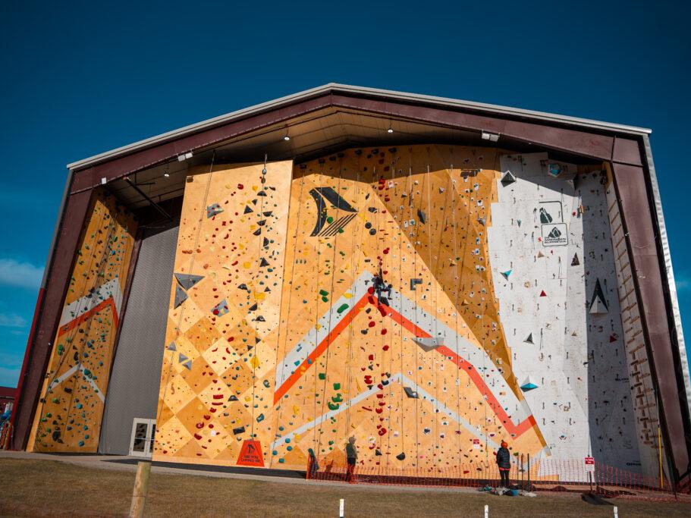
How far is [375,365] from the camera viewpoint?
15.7 meters

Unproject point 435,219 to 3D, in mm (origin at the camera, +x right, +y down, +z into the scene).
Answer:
(2639, -1156, 16356)

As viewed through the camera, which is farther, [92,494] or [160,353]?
[160,353]

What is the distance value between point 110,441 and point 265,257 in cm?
831

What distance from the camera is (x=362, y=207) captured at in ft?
56.4

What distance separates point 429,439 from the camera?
14.8 meters

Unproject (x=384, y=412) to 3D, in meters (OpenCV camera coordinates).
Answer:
(1.07, 4.17, 15.22)

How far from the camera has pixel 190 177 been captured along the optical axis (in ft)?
57.7

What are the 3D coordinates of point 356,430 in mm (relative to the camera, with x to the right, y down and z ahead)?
(309, 4675, 15231)

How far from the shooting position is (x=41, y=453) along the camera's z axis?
15694 mm

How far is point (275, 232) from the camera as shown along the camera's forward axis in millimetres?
16807

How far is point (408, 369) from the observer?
15.4 metres

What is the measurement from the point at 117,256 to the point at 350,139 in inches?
355

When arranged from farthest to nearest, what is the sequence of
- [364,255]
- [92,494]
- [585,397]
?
[364,255]
[585,397]
[92,494]

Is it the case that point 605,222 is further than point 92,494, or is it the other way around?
point 605,222

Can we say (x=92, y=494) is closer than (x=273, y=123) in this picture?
Yes

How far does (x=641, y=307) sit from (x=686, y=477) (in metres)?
3.78

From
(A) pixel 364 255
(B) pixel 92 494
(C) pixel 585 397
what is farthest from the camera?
(A) pixel 364 255

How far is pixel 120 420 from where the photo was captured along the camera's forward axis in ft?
60.9

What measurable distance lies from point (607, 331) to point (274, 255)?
934 centimetres

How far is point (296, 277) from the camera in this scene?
17.0 m

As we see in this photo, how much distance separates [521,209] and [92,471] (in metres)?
12.7

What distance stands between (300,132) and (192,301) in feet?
20.0
